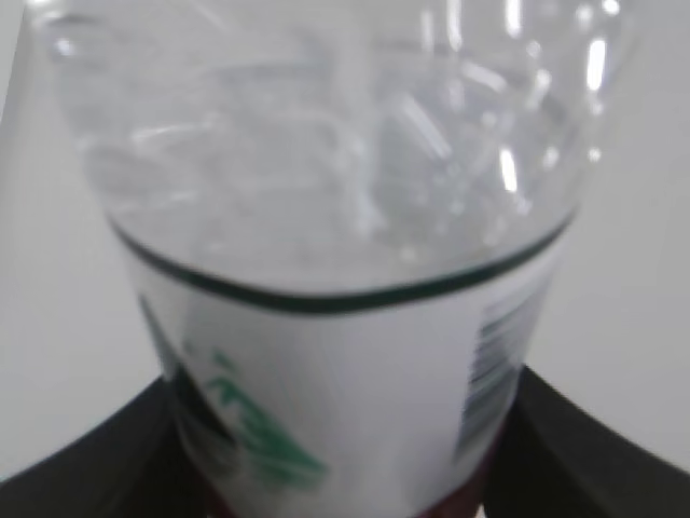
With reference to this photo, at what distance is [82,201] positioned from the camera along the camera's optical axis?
47.0cm

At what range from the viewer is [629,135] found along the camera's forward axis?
13.00 inches

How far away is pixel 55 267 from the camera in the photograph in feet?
1.490

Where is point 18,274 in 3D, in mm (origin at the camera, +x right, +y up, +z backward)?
(-278, -30, -452)

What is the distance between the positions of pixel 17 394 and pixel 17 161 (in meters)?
0.212

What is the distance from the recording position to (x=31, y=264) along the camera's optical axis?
1.494 ft

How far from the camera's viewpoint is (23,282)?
0.449 metres

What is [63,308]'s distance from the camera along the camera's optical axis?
1.444 ft

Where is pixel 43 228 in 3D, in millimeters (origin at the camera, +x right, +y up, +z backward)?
(-267, 9, -468)

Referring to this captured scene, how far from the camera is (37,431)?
0.401 meters

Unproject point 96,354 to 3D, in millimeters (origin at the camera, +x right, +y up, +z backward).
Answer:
(-200, -92, -425)

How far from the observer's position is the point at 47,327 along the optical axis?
1.424 ft

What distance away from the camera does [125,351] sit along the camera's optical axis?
426 millimetres
